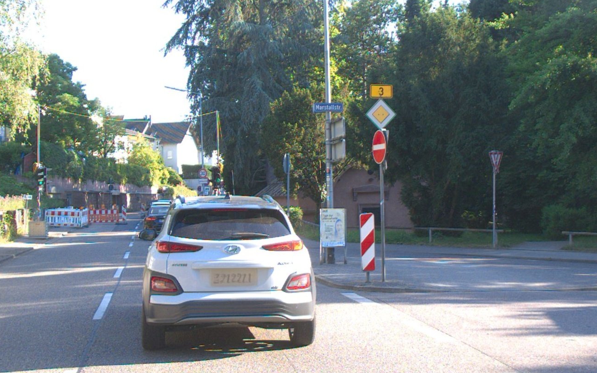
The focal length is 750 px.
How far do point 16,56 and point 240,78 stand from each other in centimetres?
3752

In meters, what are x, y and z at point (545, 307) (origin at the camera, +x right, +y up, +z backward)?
(3.65, -1.71, -11.11)

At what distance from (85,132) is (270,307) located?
233ft

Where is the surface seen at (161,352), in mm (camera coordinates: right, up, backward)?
(-1324, -1534, -7153)

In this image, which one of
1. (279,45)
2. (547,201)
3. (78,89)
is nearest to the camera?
(547,201)

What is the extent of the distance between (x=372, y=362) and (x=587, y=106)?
19.5 metres

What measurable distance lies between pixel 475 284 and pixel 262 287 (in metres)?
8.07

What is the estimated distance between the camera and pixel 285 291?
7.00 metres

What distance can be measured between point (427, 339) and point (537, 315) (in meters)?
2.70

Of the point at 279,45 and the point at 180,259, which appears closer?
the point at 180,259

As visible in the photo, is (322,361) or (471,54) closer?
(322,361)

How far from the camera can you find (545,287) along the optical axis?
1384 centimetres

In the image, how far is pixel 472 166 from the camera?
2679cm

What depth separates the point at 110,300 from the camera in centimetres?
1172

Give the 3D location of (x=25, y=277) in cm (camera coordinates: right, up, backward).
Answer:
(-624, -198, -1688)

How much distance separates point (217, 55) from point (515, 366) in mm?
50053

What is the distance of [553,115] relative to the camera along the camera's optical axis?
24513mm

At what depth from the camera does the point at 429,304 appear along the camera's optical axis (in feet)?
36.9

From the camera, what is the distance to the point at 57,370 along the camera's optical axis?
673cm

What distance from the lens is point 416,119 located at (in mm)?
29459

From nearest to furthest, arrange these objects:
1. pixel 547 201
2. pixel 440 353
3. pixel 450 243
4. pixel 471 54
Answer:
pixel 440 353
pixel 450 243
pixel 471 54
pixel 547 201

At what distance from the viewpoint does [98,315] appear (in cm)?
1010
